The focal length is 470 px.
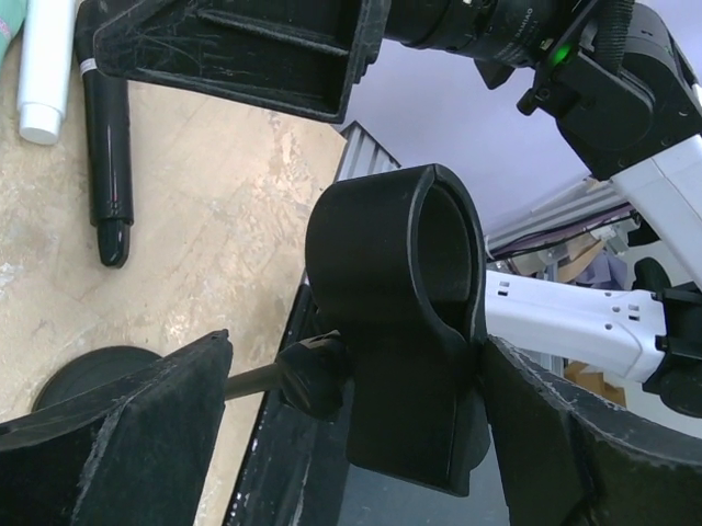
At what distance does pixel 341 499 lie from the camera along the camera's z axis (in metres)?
0.46

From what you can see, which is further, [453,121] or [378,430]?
[453,121]

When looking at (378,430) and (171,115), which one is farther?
(171,115)

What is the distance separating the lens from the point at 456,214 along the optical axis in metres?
0.14

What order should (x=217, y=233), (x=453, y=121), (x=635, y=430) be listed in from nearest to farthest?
(x=635, y=430) < (x=217, y=233) < (x=453, y=121)

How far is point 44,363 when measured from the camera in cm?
34.6

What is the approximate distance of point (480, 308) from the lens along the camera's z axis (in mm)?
146

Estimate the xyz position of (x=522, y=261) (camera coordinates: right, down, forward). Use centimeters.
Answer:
(29.8, -0.3, 79.8)

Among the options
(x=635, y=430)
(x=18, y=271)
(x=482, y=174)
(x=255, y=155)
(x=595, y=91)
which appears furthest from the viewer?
(x=482, y=174)

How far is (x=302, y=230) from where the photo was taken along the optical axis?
55.0cm

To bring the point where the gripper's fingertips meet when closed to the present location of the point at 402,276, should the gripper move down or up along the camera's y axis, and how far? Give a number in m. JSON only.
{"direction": "up", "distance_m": 0.022}

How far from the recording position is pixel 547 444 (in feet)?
0.28

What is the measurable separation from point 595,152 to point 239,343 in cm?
34.3

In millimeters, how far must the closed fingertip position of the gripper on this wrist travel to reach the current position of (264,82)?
94

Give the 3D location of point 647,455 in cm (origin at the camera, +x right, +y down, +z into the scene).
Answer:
(4.0, 2.6, 6.0)

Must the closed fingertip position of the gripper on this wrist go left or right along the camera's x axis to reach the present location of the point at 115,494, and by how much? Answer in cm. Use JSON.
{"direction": "left", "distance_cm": 4.1}

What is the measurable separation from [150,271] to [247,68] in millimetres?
301

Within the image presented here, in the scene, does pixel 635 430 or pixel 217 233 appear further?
pixel 217 233

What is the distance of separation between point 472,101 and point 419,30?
41.2 centimetres

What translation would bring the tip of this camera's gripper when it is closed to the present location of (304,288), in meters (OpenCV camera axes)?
(-0.052, 0.003, 0.373)

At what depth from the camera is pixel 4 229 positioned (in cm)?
35.6

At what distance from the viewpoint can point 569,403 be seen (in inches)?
3.44

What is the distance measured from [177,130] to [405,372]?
0.42 metres

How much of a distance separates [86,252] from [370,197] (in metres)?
0.33

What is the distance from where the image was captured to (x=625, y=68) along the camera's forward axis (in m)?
0.21

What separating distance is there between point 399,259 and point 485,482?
2.001 feet

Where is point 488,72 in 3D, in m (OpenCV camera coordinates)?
(0.079, -0.108, 0.263)
